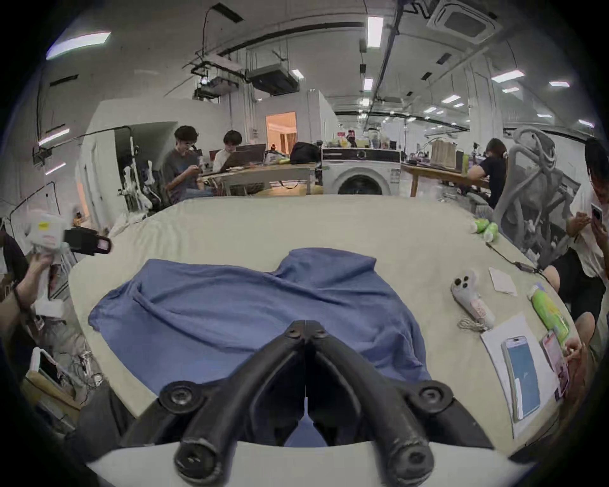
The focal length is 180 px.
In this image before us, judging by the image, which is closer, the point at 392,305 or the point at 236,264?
the point at 392,305

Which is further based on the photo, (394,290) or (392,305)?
(394,290)

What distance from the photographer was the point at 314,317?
0.864ft

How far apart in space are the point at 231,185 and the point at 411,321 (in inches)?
66.40

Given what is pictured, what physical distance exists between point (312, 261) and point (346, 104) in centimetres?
846.0

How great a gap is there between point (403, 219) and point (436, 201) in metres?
0.510

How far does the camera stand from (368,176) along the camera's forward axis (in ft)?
3.991

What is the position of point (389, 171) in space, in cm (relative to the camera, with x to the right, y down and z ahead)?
(61.7, -52.2, 114.6)

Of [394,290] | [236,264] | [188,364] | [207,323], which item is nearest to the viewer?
[188,364]

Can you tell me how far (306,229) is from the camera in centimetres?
57.8

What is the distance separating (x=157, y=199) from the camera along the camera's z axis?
7.727ft

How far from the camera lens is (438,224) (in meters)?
0.570

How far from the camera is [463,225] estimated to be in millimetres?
546

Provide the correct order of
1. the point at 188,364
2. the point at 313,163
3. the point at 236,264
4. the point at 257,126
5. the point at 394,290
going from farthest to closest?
the point at 257,126
the point at 313,163
the point at 236,264
the point at 394,290
the point at 188,364

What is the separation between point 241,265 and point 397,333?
0.353 meters

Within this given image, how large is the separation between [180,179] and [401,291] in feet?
6.297

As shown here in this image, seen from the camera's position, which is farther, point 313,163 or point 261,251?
point 313,163

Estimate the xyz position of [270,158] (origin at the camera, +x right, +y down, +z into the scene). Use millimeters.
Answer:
(-280, -711, 1384)

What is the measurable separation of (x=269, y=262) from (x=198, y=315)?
20.2cm

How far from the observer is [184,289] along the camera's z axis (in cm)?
32.7

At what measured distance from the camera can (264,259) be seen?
43.3 centimetres

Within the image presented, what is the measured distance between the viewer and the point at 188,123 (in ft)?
12.024

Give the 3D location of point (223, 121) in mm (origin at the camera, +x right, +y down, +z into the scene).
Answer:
(-2735, -4162, 4811)
